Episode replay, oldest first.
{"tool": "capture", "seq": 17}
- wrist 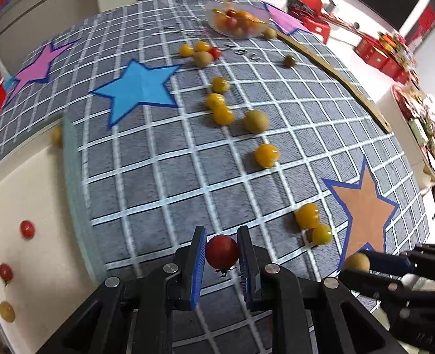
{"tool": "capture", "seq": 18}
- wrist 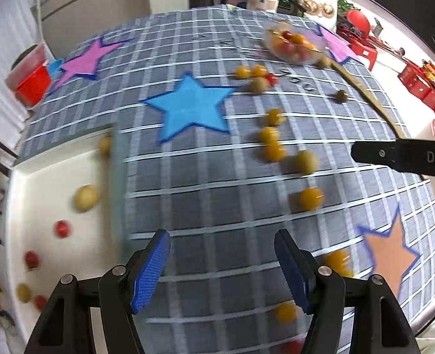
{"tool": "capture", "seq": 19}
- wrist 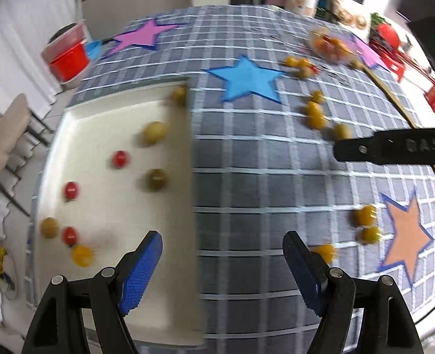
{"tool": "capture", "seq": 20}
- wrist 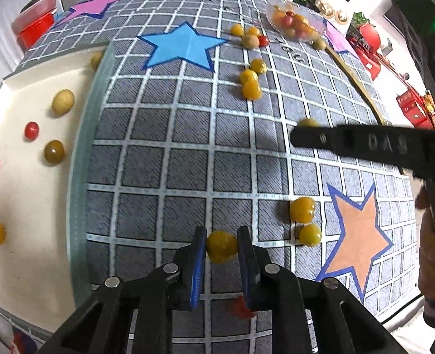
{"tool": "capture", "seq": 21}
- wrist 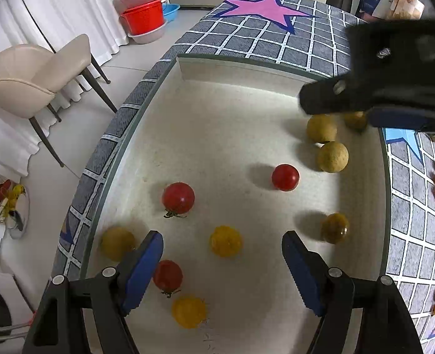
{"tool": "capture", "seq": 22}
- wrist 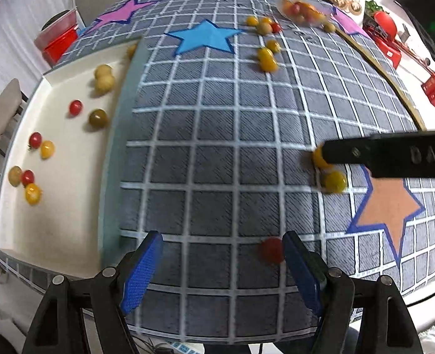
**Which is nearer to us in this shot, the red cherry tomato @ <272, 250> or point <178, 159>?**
red cherry tomato @ <272, 250>

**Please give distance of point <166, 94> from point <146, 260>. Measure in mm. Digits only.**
178

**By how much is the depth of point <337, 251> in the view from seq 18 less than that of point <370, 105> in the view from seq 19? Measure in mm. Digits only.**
98

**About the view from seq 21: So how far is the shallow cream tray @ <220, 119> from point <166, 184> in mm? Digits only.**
77

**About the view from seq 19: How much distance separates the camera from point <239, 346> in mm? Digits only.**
132

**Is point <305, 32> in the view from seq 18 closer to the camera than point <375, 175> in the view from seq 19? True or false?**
false

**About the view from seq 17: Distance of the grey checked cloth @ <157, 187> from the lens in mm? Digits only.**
172

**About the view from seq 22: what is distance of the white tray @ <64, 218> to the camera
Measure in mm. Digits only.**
148

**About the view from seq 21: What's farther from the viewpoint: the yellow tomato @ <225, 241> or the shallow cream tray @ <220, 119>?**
shallow cream tray

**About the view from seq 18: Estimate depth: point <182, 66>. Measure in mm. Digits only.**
272

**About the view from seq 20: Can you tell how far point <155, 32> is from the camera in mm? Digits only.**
215

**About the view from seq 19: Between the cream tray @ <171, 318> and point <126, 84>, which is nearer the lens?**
cream tray @ <171, 318>

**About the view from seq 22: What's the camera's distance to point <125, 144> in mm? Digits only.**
173

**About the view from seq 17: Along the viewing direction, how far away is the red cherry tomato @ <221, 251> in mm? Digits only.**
110

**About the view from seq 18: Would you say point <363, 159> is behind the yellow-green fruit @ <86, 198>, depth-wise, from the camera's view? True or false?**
false

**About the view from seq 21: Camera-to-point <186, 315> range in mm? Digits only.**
98

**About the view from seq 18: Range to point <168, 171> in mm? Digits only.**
200

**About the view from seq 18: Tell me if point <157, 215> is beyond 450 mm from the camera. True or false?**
false

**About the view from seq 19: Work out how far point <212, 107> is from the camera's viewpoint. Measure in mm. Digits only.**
243

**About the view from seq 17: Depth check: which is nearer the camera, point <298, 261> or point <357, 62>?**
point <298, 261>

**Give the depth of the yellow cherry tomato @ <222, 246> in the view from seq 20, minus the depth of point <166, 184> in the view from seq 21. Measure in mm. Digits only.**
-43

